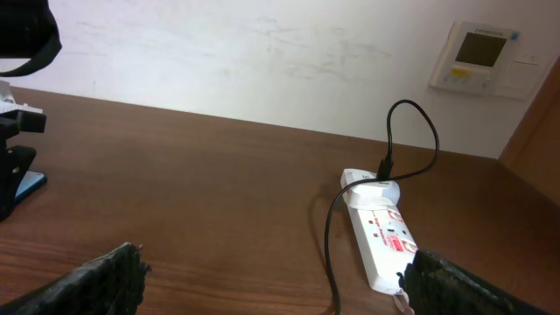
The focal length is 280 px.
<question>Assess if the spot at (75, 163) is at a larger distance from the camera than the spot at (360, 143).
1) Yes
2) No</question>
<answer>2</answer>
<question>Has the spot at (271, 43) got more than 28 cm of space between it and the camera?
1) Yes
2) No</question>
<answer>1</answer>
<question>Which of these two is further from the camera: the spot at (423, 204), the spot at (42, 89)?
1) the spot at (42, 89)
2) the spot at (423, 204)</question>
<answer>1</answer>
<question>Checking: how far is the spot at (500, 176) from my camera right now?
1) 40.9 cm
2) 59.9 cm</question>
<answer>2</answer>
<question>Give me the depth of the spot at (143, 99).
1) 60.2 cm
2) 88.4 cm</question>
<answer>1</answer>
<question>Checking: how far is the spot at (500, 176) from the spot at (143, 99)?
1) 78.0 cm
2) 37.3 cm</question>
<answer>1</answer>
